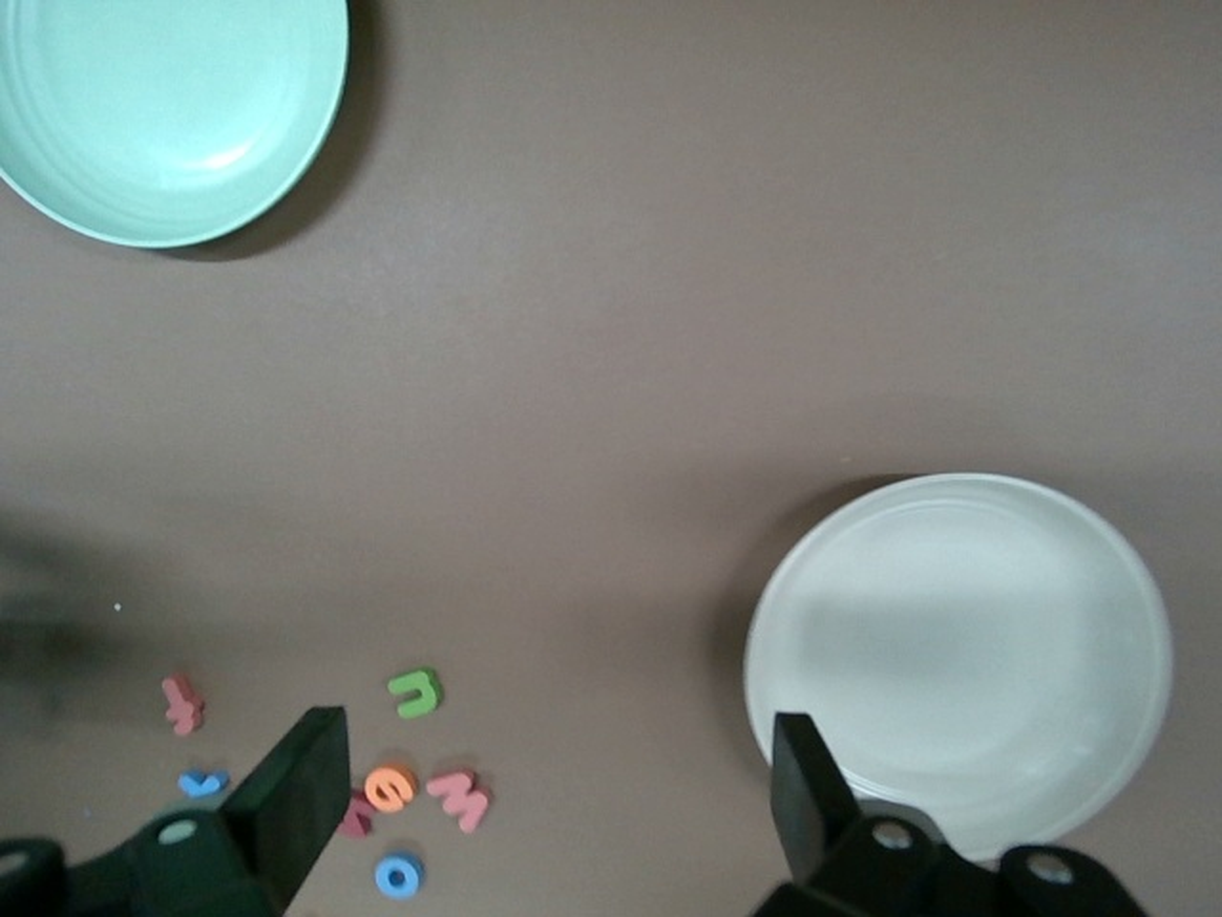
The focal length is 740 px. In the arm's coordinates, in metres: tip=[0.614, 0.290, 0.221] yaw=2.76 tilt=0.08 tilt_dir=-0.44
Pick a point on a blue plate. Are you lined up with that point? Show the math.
Blue plate: pixel (163, 119)
Spot straight below the gripper: (627, 528)
Error right in the picture ≈ -0.230 m
Error up in the picture ≈ 0.210 m
Picture right, in the arm's axes = (cos(yaw), sin(yaw)) = (cos(2.76), sin(2.76)) = (-0.928, 0.372)
Picture up, in the arm's axes = (-sin(yaw), cos(yaw)) = (-0.372, -0.928)
Move = error right × picture right + error up × picture up = -0.230 × (-0.928, 0.372) + 0.210 × (-0.372, -0.928) = (0.135, -0.280) m
Target = tip + move = (0.614, 0.290) + (0.135, -0.280) = (0.749, 0.010) m
Distance to move = √(0.135² + (-0.280)²) = 0.311 m
Lined up (within 0.02 m)? 0.311 ≥ 0.02, so no
